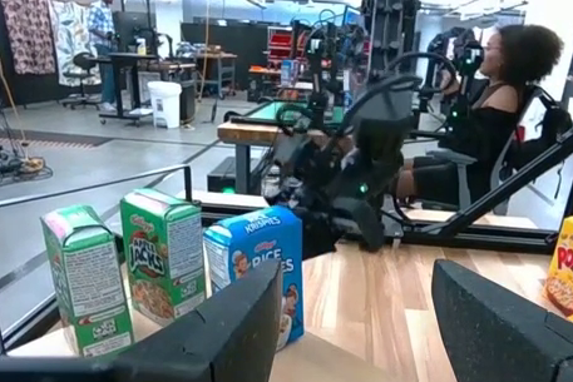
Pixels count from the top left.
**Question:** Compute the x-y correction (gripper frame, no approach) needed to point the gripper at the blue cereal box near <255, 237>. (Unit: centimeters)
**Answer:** 7.0 left, then 8.2 down

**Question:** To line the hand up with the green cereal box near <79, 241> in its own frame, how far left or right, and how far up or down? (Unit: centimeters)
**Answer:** 19.5 left, then 7.0 down

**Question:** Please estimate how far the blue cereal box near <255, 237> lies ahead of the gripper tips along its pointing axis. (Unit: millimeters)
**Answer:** 212

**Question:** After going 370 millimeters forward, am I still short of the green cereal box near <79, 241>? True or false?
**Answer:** False

